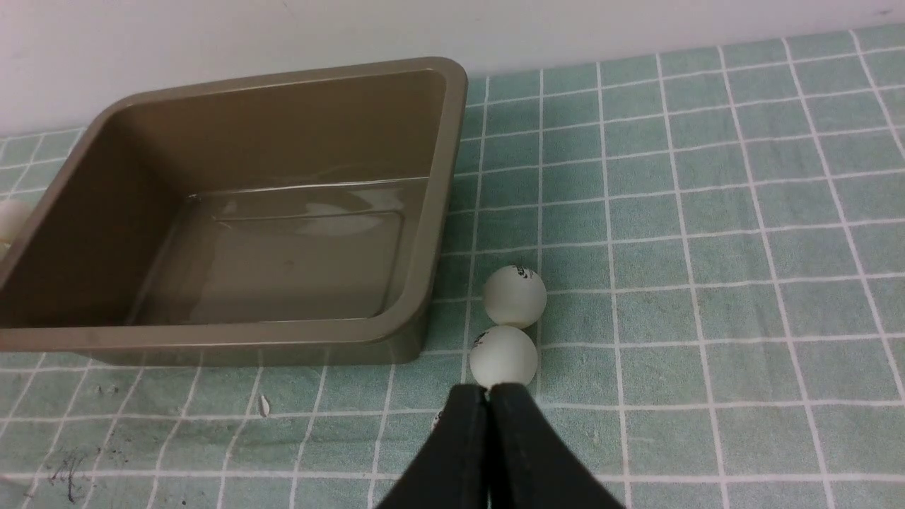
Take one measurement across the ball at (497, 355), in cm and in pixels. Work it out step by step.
Physical span ≈ 4.1 cm
Edges: (468, 358), (537, 353)
Span in the image = √((537 − 468)² + (358 − 353)²) = 69 px
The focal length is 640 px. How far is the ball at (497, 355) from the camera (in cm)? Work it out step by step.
Depth = focal length × physical span / span in the image = 640 × 4.1 / 69 = 38.0 cm
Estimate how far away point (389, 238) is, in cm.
48.7
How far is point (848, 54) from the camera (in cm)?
48.7
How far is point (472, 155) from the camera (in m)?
0.523
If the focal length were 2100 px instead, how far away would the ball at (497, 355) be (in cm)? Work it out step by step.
Depth = focal length × physical span / span in the image = 2100 × 4.1 / 69 = 124.8 cm
